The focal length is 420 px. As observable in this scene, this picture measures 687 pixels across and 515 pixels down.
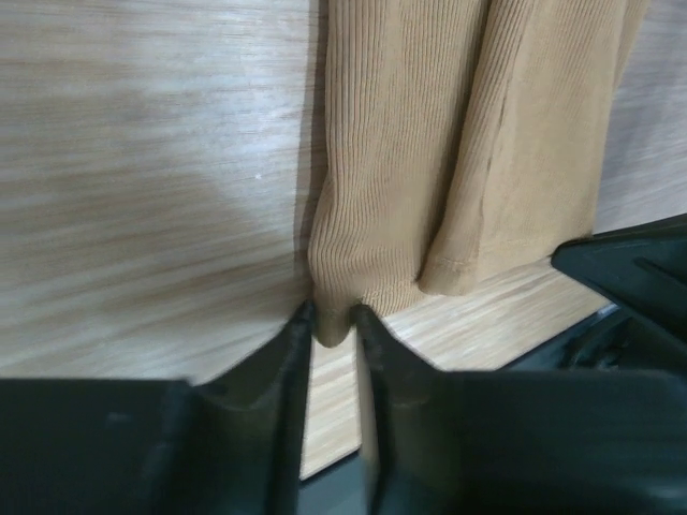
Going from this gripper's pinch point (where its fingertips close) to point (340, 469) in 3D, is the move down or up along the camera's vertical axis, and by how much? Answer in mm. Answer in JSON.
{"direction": "down", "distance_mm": 89}

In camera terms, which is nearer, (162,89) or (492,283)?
(162,89)

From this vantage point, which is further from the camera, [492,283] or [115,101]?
[492,283]

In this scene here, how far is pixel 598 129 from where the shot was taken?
206 mm

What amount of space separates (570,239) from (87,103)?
0.217 m

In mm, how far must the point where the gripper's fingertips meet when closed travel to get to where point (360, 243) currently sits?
26

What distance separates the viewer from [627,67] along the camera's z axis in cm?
20.0

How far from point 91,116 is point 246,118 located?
35mm

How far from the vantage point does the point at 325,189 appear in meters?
0.131

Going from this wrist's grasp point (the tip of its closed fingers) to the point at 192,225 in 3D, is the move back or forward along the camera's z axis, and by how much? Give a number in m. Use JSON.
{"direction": "back", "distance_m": 0.037}

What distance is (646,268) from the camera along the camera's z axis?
19.8 cm

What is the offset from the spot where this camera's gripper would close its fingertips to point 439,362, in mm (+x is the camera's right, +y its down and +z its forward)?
(54, 37, 77)

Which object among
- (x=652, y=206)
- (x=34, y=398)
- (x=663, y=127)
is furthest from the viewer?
(x=652, y=206)

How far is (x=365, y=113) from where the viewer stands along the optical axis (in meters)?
0.122

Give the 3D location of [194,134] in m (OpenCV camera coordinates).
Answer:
(-0.037, -0.031, 0.102)

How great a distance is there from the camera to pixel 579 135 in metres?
0.196

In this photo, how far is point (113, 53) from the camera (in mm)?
86

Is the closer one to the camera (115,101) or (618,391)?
(618,391)

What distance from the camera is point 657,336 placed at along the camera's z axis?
0.345m

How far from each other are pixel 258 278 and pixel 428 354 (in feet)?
0.384

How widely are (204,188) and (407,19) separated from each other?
7.4cm

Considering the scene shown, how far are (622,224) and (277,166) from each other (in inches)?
10.63

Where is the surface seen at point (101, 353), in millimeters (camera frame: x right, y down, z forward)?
(-66, 26, 114)

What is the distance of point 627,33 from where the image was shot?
18.4cm

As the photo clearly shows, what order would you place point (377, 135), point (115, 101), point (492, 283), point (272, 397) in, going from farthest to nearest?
point (492, 283)
point (377, 135)
point (115, 101)
point (272, 397)

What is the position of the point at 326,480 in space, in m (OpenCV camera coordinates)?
(-0.009, 0.111, 0.211)
